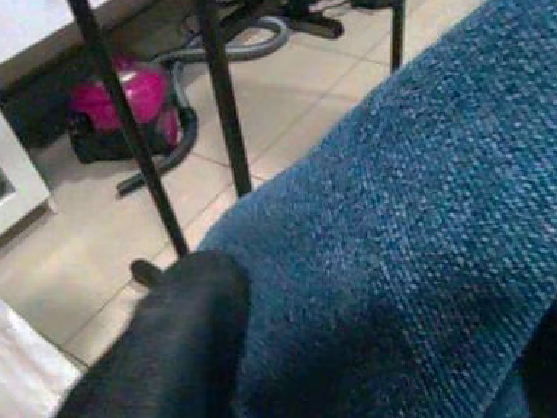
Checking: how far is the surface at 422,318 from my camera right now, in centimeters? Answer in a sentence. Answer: The surface at 422,318 appears at a camera distance of 7.6 centimeters.
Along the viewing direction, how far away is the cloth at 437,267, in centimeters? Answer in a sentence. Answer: The distance from the camera to the cloth at 437,267 is 7.6 centimeters.
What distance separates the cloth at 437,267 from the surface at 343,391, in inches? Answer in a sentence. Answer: Taking depth into account, the cloth at 437,267 and the surface at 343,391 are 1.0 inches apart.
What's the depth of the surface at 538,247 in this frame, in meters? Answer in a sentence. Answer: The distance between the lens and the surface at 538,247 is 0.069 meters.
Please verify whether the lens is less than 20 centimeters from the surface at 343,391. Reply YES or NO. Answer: YES.
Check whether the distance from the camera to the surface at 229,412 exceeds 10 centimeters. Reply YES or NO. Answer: NO.
